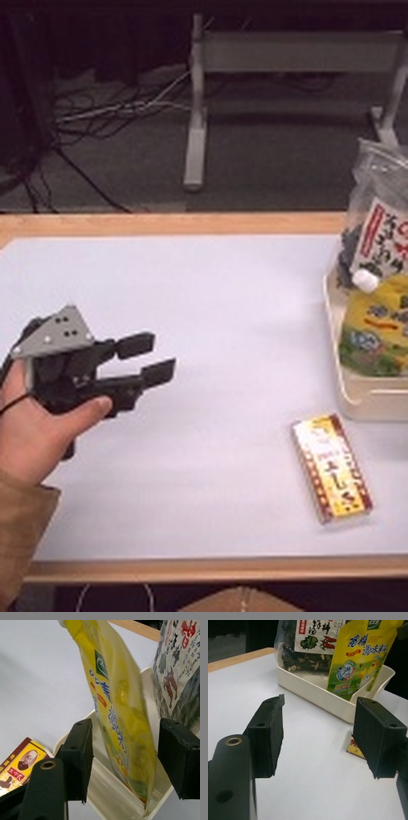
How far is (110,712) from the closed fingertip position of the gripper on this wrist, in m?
0.048

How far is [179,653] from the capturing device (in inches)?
6.89

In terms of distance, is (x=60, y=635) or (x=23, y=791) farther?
(x=60, y=635)

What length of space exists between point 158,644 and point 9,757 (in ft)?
0.886

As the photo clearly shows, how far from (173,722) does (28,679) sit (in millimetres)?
369

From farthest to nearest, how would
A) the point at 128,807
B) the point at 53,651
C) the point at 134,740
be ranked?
the point at 53,651, the point at 128,807, the point at 134,740

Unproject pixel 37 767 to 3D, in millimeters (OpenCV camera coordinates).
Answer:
(-23, 18, 68)

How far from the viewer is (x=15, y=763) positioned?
0.867 ft

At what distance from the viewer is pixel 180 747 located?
0.075m

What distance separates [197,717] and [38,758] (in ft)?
0.698

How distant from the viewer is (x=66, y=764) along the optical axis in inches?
2.92

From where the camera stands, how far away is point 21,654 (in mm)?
449

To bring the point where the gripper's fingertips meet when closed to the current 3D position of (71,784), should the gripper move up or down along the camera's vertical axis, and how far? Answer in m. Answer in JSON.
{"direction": "down", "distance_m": 0.020}

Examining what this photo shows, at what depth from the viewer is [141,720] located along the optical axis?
3.68 inches

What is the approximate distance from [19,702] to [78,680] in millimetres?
124

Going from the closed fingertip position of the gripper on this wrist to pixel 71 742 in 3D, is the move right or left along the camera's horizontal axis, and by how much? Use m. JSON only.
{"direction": "left", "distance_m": 0.028}

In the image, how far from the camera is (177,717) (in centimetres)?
18.3

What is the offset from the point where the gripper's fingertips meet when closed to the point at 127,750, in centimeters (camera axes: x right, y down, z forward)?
(0.4, 1.5, 1.5)

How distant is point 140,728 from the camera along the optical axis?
0.095m

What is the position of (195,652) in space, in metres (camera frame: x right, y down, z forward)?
(0.082, -0.058, 0.150)

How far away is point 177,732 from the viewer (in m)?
0.082

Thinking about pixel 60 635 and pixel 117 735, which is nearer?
pixel 117 735

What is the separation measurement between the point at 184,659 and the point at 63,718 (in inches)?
8.82

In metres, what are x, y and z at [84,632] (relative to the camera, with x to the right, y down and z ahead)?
(-0.009, -0.054, 0.111)

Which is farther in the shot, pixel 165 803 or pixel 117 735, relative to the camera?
pixel 165 803

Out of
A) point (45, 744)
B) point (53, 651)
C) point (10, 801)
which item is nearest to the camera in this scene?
point (10, 801)

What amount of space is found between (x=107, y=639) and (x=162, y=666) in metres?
0.162
